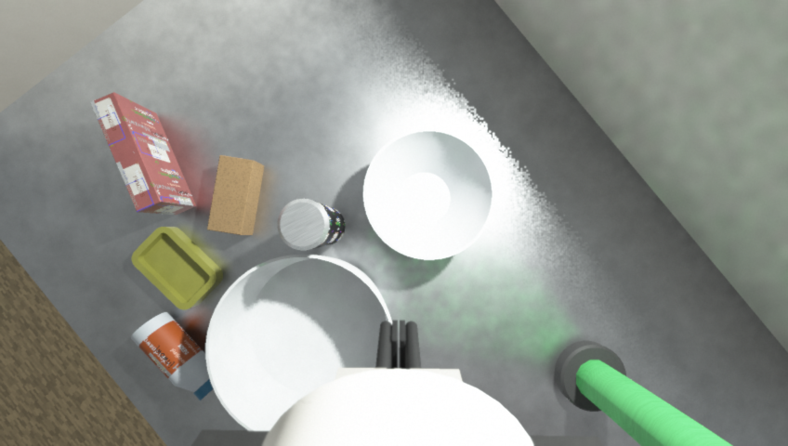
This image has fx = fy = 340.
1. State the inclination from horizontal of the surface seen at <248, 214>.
About 88 deg
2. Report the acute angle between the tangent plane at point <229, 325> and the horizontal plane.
About 84 deg
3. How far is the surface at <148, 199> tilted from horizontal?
About 0 deg
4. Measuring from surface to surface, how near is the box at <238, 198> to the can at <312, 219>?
About 7.4 cm
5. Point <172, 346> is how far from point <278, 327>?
About 12.7 cm
